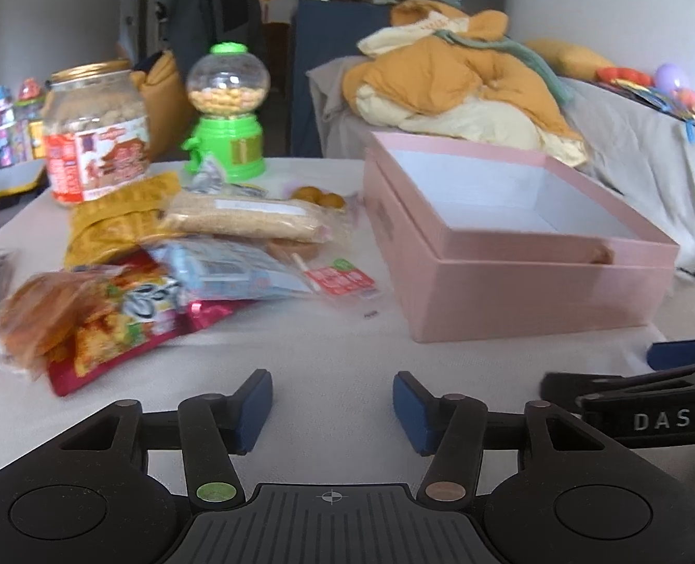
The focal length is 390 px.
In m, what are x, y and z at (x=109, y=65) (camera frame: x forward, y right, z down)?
(0.279, -0.226, -0.211)

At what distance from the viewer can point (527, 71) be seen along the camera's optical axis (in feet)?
3.04

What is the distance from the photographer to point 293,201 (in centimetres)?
26.3

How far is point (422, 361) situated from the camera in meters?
0.19

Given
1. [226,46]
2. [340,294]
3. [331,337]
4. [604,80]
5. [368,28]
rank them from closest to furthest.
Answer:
[331,337]
[340,294]
[226,46]
[604,80]
[368,28]

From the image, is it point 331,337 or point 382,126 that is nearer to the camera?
point 331,337

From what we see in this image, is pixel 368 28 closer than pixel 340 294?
No

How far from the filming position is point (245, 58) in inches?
13.82

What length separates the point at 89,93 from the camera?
277 millimetres

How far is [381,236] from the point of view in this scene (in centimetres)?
28.1

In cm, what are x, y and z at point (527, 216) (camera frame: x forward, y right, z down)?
(37.1, 18.8, -6.8)

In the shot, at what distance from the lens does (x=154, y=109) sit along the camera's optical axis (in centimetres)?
127.5

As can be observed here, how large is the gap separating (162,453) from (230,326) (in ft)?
0.27

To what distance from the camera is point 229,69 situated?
344mm

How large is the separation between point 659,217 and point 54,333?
3.517 feet

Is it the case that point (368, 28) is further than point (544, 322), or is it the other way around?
point (368, 28)

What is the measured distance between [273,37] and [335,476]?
8.795 feet

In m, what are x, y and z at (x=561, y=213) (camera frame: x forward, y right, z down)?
(0.345, 0.215, -0.069)

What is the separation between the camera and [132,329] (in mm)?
171

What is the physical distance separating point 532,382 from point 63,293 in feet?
0.83

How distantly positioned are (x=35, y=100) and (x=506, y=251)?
3.61 m

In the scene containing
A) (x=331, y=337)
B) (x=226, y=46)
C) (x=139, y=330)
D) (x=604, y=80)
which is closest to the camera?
(x=139, y=330)

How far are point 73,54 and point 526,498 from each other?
4338mm
